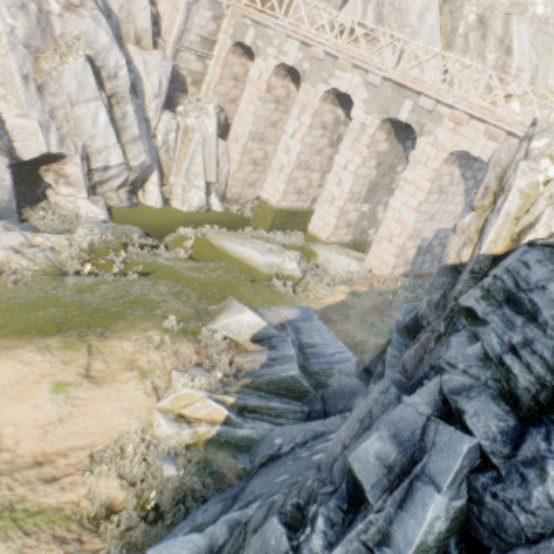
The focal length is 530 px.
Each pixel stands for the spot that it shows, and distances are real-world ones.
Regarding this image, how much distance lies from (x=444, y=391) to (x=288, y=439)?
18.4 feet

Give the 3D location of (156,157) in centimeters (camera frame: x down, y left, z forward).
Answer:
(-489, 468, 2196)

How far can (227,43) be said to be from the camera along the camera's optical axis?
23.6 m

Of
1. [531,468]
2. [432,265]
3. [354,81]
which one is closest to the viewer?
[531,468]

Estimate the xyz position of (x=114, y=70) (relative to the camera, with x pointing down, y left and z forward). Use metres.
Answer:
(-7.49, 5.66, 19.48)

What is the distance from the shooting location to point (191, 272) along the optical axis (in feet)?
52.3

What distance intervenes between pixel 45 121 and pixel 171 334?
9908mm

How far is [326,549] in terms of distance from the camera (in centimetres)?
544

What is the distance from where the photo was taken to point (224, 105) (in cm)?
2520

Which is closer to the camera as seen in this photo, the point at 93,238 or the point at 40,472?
the point at 40,472

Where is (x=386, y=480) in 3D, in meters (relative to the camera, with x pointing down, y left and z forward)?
(1.93, -1.09, 5.25)

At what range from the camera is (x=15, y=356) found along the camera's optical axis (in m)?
11.2

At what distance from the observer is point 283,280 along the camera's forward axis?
55.1ft

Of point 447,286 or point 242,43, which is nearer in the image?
point 447,286

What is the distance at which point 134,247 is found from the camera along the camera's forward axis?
1653 cm

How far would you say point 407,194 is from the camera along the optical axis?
17937 millimetres

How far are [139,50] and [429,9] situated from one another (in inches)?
729

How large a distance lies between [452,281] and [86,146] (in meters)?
15.5

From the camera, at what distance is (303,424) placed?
1045cm

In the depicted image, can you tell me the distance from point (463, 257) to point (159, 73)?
17593mm

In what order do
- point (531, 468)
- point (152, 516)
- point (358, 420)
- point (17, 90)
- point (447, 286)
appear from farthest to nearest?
1. point (17, 90)
2. point (152, 516)
3. point (447, 286)
4. point (358, 420)
5. point (531, 468)

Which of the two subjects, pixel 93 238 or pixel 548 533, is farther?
pixel 93 238

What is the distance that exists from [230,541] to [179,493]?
7.81ft
